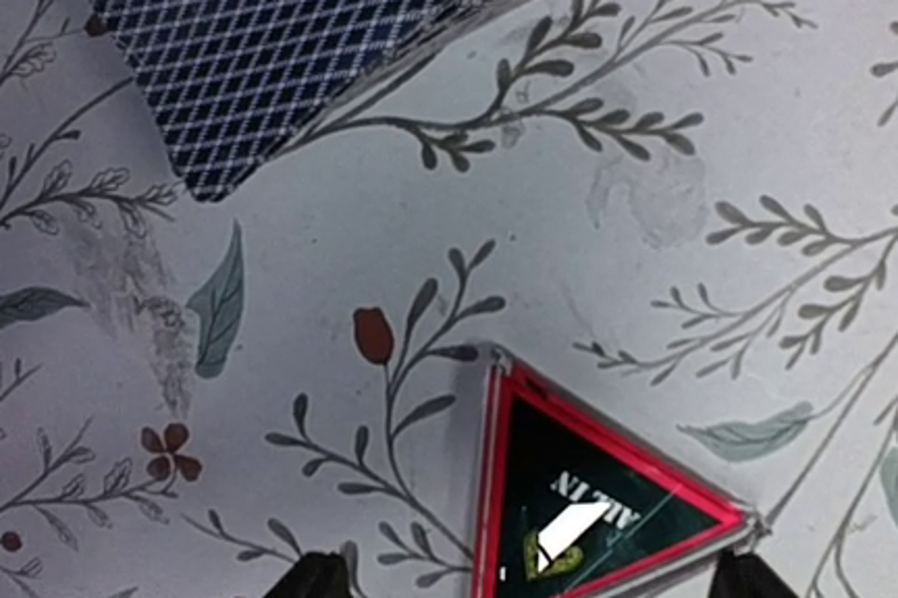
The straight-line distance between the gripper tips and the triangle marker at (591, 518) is 0.040 meters.
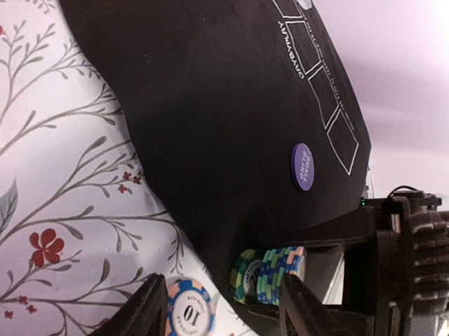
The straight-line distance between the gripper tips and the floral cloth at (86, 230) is 0.062 meters.
